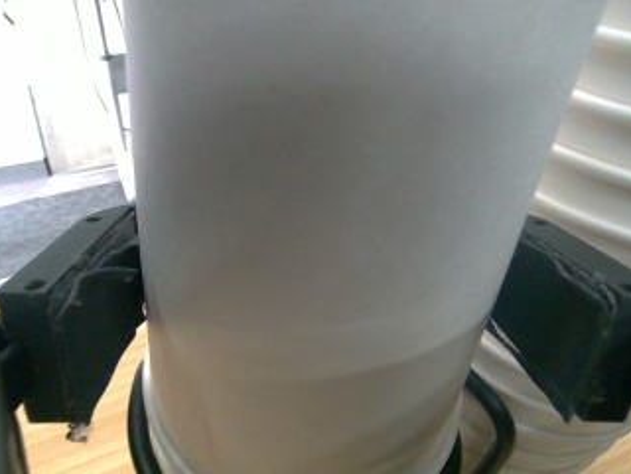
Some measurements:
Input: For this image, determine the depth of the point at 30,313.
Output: 6.3 cm
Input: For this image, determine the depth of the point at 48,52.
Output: 222.8 cm
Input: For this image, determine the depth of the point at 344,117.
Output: 4.4 cm
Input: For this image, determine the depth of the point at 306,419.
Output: 6.7 cm
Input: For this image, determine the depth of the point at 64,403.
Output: 6.8 cm
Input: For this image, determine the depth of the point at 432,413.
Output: 7.6 cm
